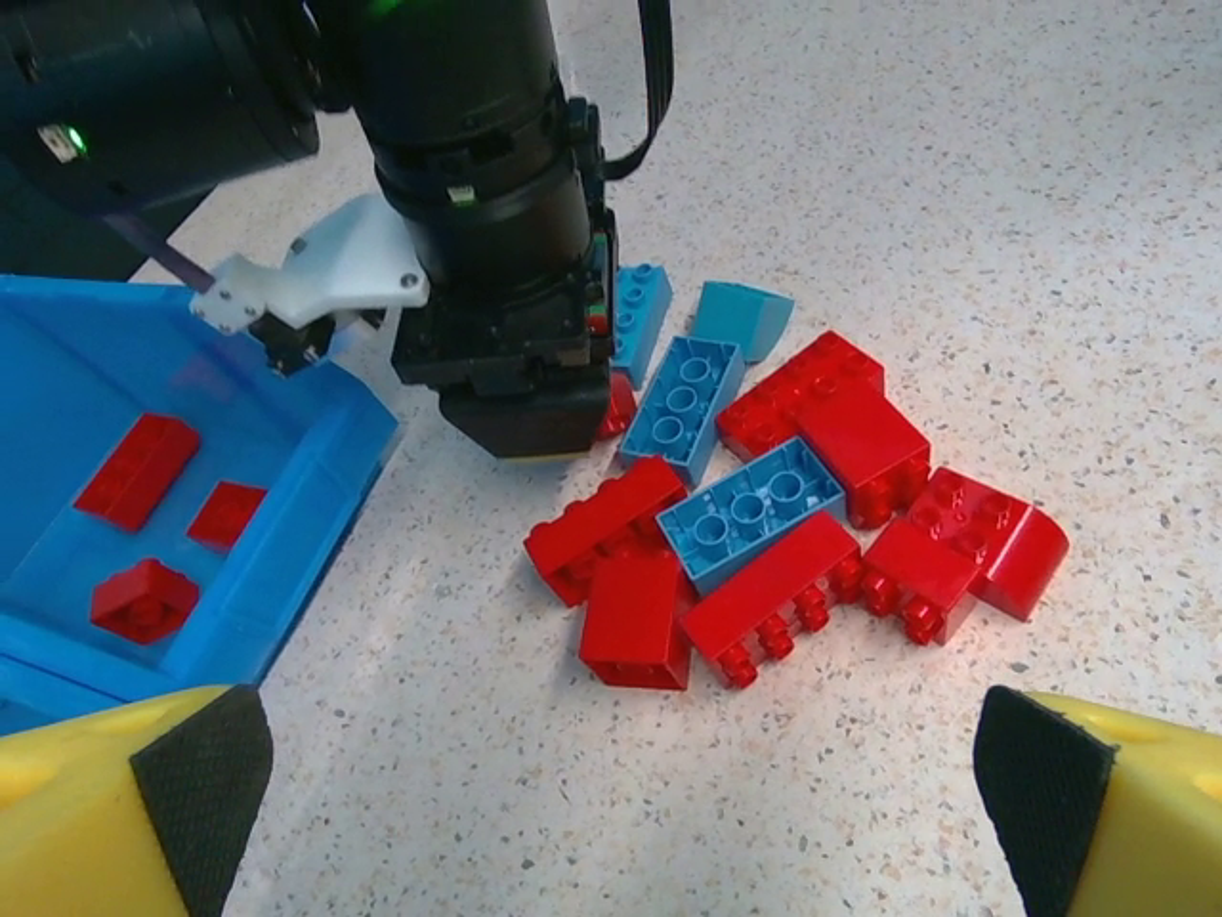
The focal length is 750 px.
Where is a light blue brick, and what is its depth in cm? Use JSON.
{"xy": [728, 524], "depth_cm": 27.4}
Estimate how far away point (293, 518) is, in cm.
30.9
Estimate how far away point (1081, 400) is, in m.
0.282
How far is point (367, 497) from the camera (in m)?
0.368
